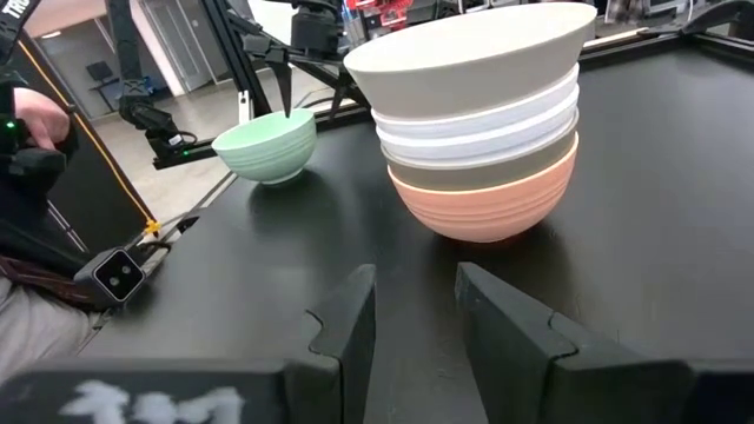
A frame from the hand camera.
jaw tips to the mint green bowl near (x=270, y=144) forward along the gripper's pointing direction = 0.392 m
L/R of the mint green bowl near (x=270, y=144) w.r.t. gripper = left
